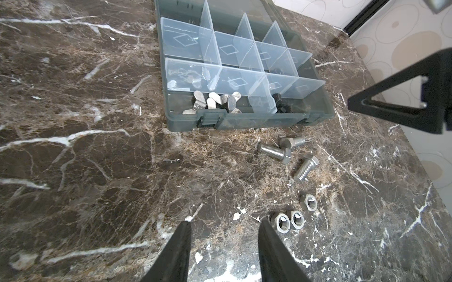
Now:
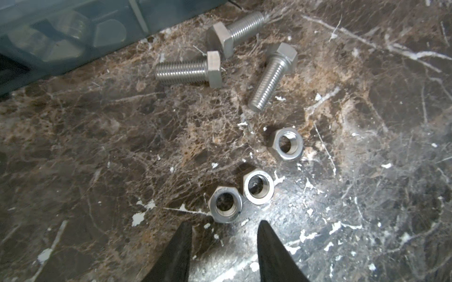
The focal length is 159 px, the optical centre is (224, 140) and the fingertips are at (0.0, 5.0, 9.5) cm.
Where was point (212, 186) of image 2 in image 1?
[272, 212]
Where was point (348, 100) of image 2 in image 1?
[334, 192]
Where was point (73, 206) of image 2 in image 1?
[207, 197]
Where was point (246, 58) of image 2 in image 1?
[293, 154]
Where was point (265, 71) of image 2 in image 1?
[303, 164]
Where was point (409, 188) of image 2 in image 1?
[360, 250]
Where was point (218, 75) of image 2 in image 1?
[288, 159]
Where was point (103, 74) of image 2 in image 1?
[233, 136]
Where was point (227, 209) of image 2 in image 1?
[282, 226]
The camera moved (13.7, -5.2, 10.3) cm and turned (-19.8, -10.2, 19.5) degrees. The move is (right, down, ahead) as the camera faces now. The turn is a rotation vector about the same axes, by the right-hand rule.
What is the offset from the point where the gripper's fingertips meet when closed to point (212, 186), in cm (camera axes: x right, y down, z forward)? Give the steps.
Match in image 1: (272, 212)
Lens distortion: small
With the camera's turn undone = (272, 212) rotated by (19.8, 10.2, -19.5) degrees = (313, 132)
Parallax in x = 313 - 212 = 101 px
Pixels from centre = 313 - 224 = 89 px
Depth = (focal length * move right - pixels from centre * move ahead) / parallax = (159 * 13.7 - 89 * 10.3) / 101 = (2178.3 - 916.7) / 101 = 1261.6 / 101 = 12.5 cm
Right of the camera: about -0.9 cm
Down from the camera: about 3.4 cm
Offset = (right, down, depth) - fingertips = (-0.9, 3.4, 12.5) - (0.0, 5.0, 9.5) = (-0.9, -1.6, 3.0) cm
Is that point where the fingertips would close? no
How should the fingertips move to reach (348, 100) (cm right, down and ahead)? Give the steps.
Match in image 1: (334, 192)
Lens distortion: small
With the camera's turn undone = (334, 192) rotated by (19.8, 10.2, -19.5) degrees = (384, 90)
Parallax in x = 384 - 348 = 36 px
Pixels from centre = 384 - 224 = 160 px
Depth = (focal length * move right - pixels from centre * move ahead) / parallax = (159 * 13.7 - 160 * 10.3) / 36 = (2178.3 - 1648) / 36 = 530.3 / 36 = 14.7 cm
Right of the camera: about 11.6 cm
Down from the camera: about -3.5 cm
Offset = (right, down, depth) - fingertips = (11.6, -3.5, 14.7) - (0.0, 5.0, 9.5) = (11.6, -8.5, 5.2) cm
Is that point where the fingertips would close? no
